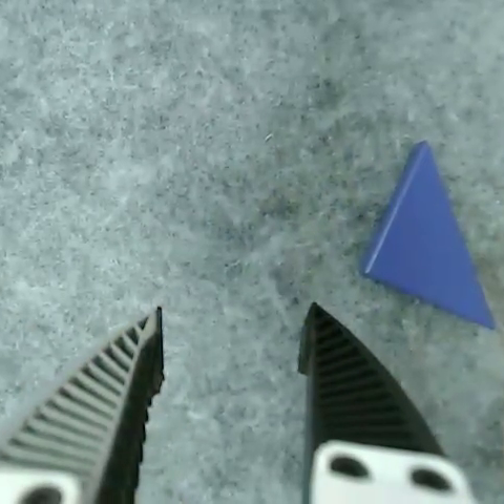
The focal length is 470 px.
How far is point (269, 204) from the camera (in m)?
0.166
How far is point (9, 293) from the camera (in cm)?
17.1
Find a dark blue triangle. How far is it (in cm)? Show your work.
Pixel: (426, 236)
Endpoints: (362, 269), (461, 233)
Size in pixels = √((461 − 362)² + (269 − 233)²) = 105 px
Actual size ≈ 3.6 cm
Distance from the camera = focal length × actual size ÷ size in pixels = 470 × 3.6 ÷ 105 = 16.1 cm
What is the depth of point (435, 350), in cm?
17.2
